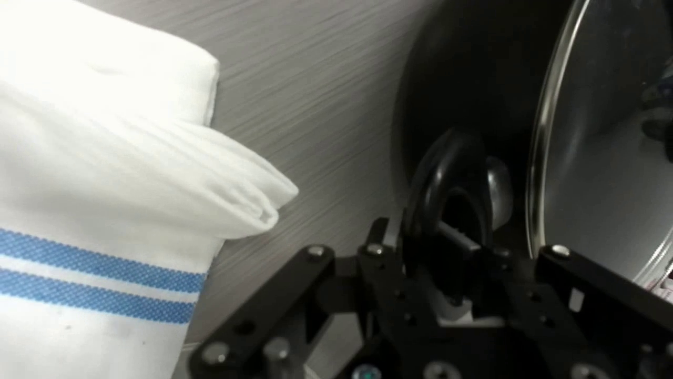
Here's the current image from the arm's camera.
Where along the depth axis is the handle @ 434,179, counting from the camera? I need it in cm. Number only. 14.7
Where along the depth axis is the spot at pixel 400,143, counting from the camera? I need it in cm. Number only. 26.5
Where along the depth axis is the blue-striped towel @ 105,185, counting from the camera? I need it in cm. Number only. 15.3
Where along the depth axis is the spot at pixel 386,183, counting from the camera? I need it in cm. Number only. 26.8
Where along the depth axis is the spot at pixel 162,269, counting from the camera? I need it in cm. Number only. 18.2
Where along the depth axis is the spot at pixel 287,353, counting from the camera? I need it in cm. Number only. 8.7
